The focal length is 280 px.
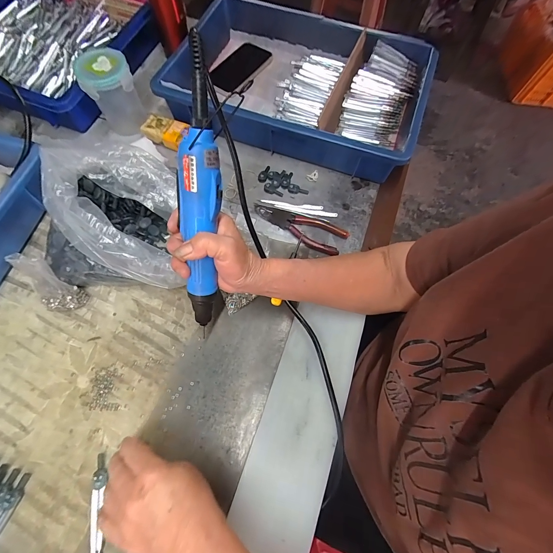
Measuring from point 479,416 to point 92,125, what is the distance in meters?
0.672

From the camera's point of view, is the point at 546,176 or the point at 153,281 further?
the point at 546,176

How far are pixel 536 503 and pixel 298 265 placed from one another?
24.9 centimetres

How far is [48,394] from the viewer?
0.354 metres

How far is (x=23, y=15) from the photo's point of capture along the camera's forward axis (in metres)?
0.514

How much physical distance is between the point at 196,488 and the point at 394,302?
0.285 metres

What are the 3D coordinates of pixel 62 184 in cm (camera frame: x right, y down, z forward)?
(-26.8, -11.6, 35.4)

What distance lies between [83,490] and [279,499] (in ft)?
0.725

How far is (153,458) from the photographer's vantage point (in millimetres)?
262

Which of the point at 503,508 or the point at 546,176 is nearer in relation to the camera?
the point at 503,508

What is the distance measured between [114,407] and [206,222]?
0.865 feet

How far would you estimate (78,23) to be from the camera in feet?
1.593

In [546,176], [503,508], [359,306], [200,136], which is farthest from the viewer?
[546,176]

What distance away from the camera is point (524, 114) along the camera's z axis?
122.7cm

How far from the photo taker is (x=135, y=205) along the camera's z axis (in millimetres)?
423

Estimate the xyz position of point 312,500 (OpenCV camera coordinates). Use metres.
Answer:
(0.039, 0.241, 0.303)

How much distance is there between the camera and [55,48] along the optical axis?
1.469 ft

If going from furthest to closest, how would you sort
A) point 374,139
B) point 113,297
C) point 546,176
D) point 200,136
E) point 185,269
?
point 546,176, point 374,139, point 113,297, point 185,269, point 200,136

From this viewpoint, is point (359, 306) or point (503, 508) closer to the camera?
point (503, 508)

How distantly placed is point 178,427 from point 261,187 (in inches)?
14.63

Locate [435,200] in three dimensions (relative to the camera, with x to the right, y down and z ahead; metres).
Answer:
(0.652, -0.310, 1.154)

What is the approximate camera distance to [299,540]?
290 mm

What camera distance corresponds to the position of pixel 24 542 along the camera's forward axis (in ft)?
0.984
